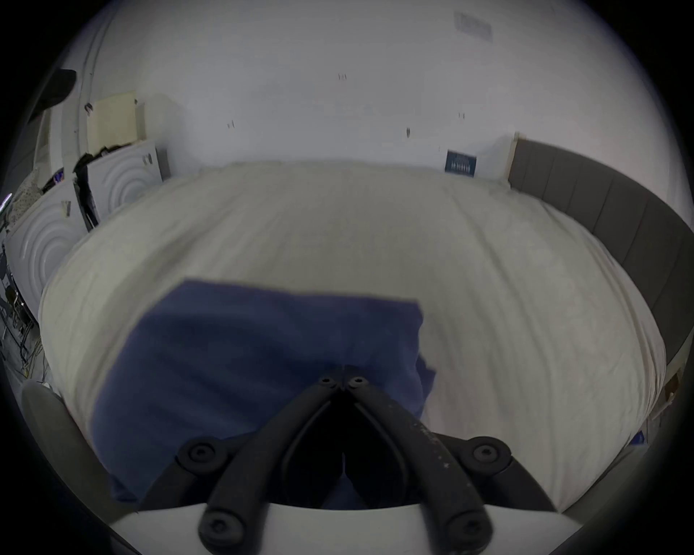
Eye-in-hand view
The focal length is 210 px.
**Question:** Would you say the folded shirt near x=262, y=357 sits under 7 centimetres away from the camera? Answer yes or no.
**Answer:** no

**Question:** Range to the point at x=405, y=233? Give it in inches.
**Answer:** ~11.4 inches

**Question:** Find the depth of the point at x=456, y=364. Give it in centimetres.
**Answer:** ~14.0 centimetres

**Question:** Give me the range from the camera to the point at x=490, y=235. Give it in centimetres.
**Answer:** ~30.5 centimetres

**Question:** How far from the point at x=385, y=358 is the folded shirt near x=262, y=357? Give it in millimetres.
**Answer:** ~85 millimetres

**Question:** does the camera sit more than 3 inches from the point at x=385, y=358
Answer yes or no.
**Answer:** yes

